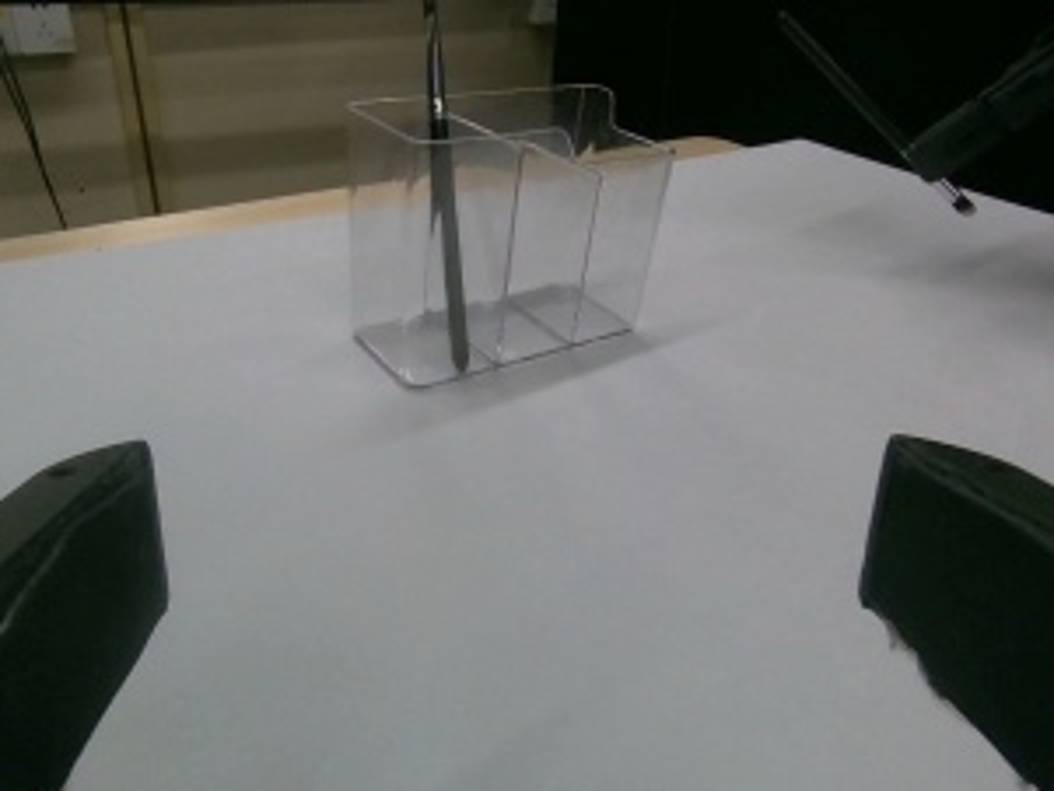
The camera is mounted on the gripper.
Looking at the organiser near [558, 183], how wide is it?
My estimate is 13.1 centimetres.
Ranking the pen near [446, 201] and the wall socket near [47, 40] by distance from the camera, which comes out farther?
It would be the wall socket.
